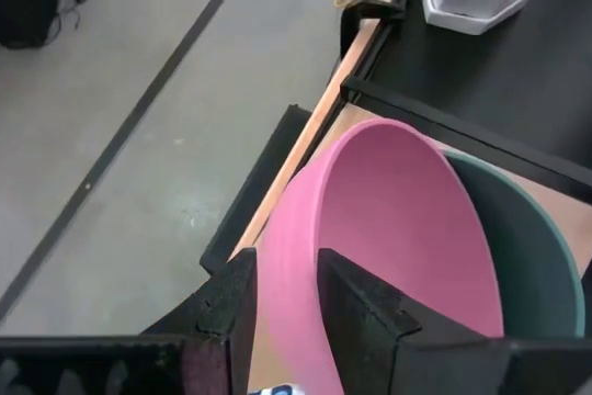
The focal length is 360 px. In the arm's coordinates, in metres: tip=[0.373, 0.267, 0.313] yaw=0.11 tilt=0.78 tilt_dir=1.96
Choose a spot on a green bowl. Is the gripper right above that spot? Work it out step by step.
Green bowl: at (521, 252)
Spot straight below the gripper: (288, 263)
Gap right in the image ≈ 0.112 m
Gap up in the image ≈ 0.025 m
Image right, in the arm's axes = (cos(yaw), sin(yaw)) = (cos(0.11), sin(0.11)) = (0.994, 0.110)
Image up, in the arm's axes = (-sin(yaw), cos(yaw)) = (-0.110, 0.994)
Move = gap right · image right + gap up · image up = 0.112 · (0.994, 0.110) + 0.025 · (-0.110, 0.994) = (0.109, 0.037) m
Goal = tip + move = (0.373, 0.267) + (0.109, 0.037) = (0.482, 0.304) m
Length of the move = √(0.109² + 0.037²) = 0.115 m
Lined up (within 0.02 m)? 0.115 ≥ 0.02, so no
